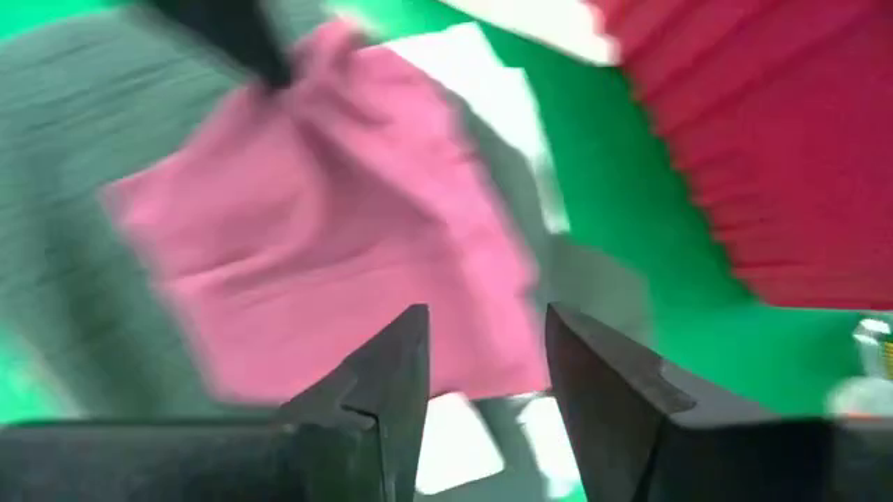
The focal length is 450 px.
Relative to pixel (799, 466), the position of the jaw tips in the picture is higher.
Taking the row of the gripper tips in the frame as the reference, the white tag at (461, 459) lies below it.
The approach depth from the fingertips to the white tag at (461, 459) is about 6cm.
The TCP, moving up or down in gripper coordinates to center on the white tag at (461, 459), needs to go 10cm down.
